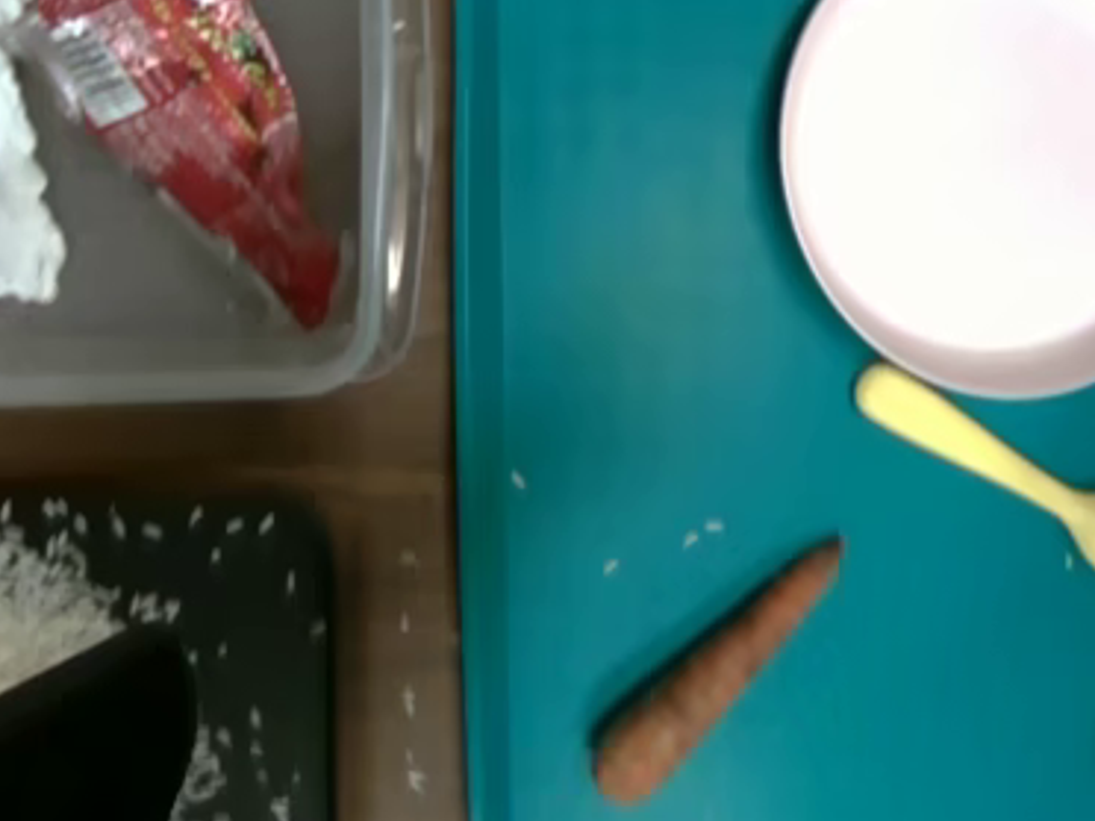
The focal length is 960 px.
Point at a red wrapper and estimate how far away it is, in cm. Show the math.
Position in the image: (163, 57)
Opposite edges: (143, 176), (293, 101)
Apparent size = sqrt((293 - 143)**2 + (176 - 101)**2) = 168 px
Real size ~ 5.2 cm
Depth = focal length * real size / apparent size = 960 * 5.2 / 168 = 29.7 cm
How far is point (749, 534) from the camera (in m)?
0.367
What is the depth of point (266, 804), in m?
0.341
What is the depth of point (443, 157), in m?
0.341
